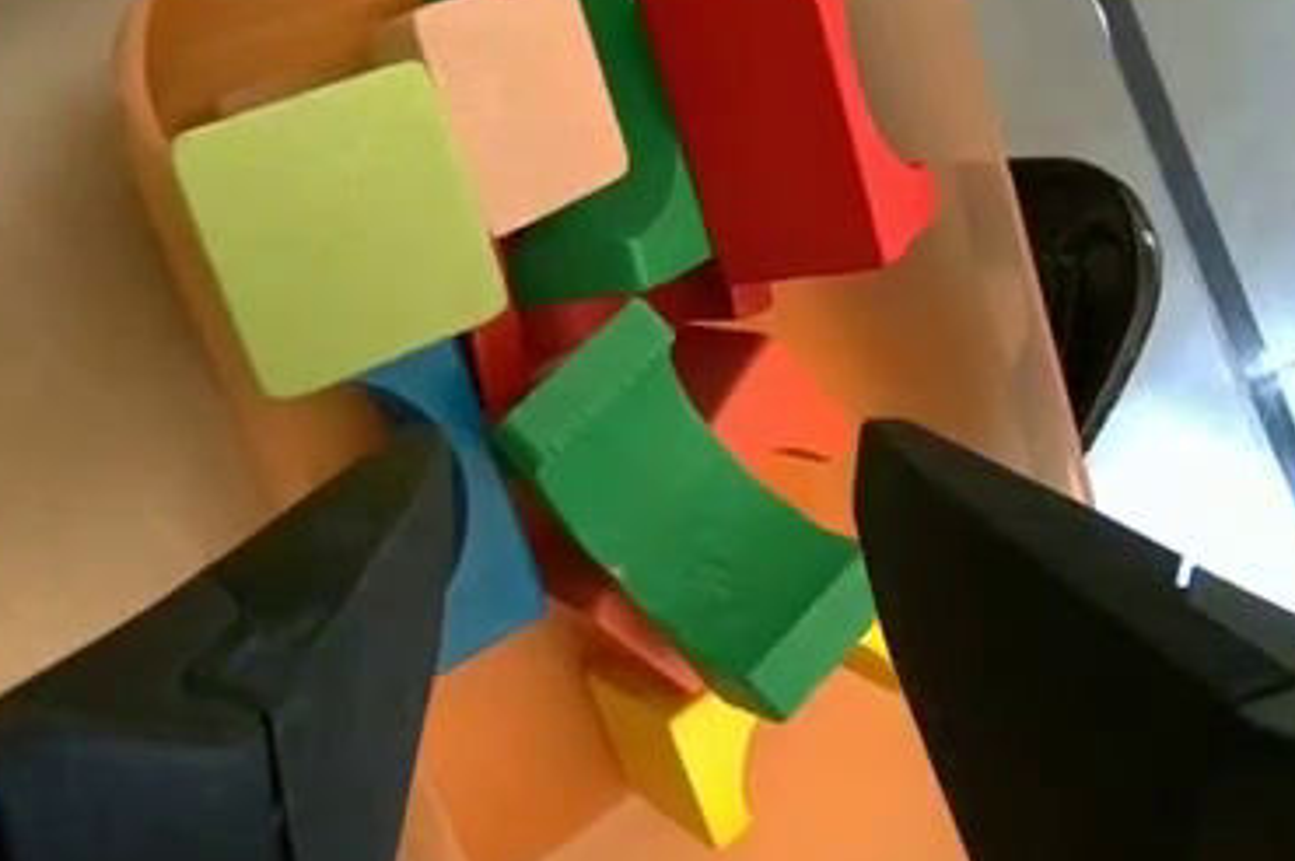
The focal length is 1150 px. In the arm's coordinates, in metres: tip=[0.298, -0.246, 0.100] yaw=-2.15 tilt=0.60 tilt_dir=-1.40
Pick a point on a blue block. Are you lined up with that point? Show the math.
Blue block: at (421, 386)
Spot straight below the gripper: (325, 413)
Offset right in the image ≈ 0.006 m
Offset up in the image ≈ 0.006 m
Image right, in the arm's axes = (cos(yaw), sin(yaw)) = (cos(-2.15), sin(-2.15)) = (-0.547, -0.837)
Image up, in the arm's axes = (-sin(yaw), cos(yaw)) = (0.837, -0.547)
Move = offset right × image right + offset up × image up = 0.006 × (-0.547, -0.837) + 0.006 × (0.837, -0.547) = (0.002, -0.008) m
Target = tip + move = (0.298, -0.246) + (0.002, -0.008) = (0.300, -0.254) m
Distance to move = √(0.002² + (-0.008)²) = 0.008 m
Lined up (within 0.02 m)? 0.008 < 0.02, so yes
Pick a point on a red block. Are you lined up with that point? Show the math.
Red block: at (820, 204)
Spot straight below the gripper: (325, 413)
Offset right in the image ≈ 0.061 m
Offset up in the image ≈ 0.034 m
Image right, in the arm's axes = (cos(yaw), sin(yaw)) = (cos(-2.15), sin(-2.15)) = (-0.547, -0.837)
Image up, in the arm's axes = (-sin(yaw), cos(yaw)) = (0.837, -0.547)
Move = offset right × image right + offset up × image up = 0.061 × (-0.547, -0.837) + 0.034 × (0.837, -0.547) = (-0.005, -0.070) m
Target = tip + move = (0.298, -0.246) + (-0.005, -0.070) = (0.293, -0.316) m
Distance to move = √((-0.005)² + (-0.070)²) = 0.070 m
Lined up (within 0.02 m)? 0.070 ≥ 0.02, so no
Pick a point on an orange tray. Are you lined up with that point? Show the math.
Orange tray: at (547, 852)
Spot straight below the gripper: (325, 413)
Offset right in the image ≈ 0.044 m
Offset up in the image ≈ -0.086 m
Image right, in the arm's axes = (cos(yaw), sin(yaw)) = (cos(-2.15), sin(-2.15)) = (-0.547, -0.837)
Image up, in the arm's axes = (-sin(yaw), cos(yaw)) = (0.837, -0.547)
Move = offset right × image right + offset up × image up = 0.044 × (-0.547, -0.837) + (-0.086) × (0.837, -0.547) = (-0.096, 0.010) m
Target = tip + move = (0.298, -0.246) + (-0.096, 0.010) = (0.202, -0.236) m
Distance to move = √((-0.096)² + 0.010²) = 0.097 m
Lined up (within 0.02 m)? 0.097 ≥ 0.02, so no
